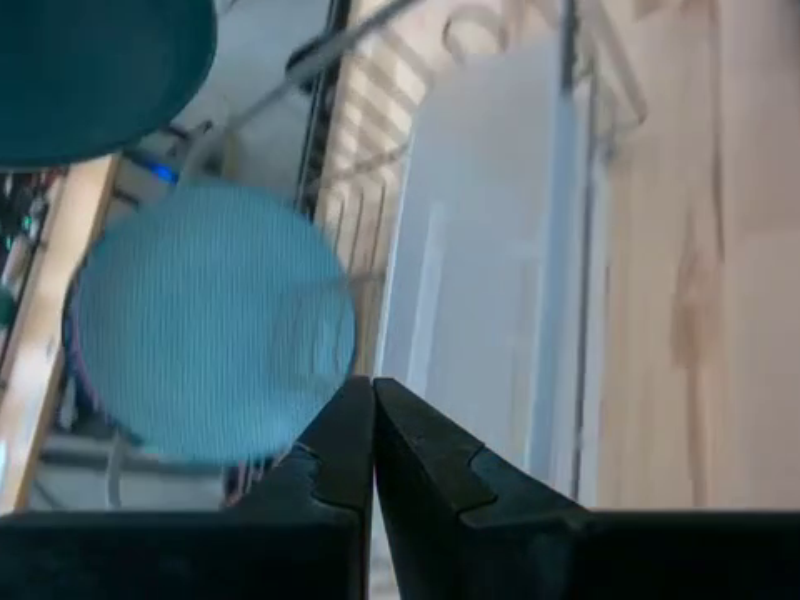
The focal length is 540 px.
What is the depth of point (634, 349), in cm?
28.1
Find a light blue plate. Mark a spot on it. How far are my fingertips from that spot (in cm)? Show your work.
Where the fingertips would meet: at (373, 399), depth ≈ 11.0 cm
Light blue plate: at (209, 317), depth ≈ 41.4 cm
Ahead = object depth − fingertip depth = 41.4 − 11.0 = 30.4 cm
Right of the fingertips ≈ -9.8 cm
Down from the fingertips ≈ -1.0 cm
Total distance = √(ahead² + right² + down²) = √(30.4² + (-9.8)² + (-1.0)²) = 32.0 cm
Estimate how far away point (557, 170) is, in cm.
17.9
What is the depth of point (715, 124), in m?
0.278
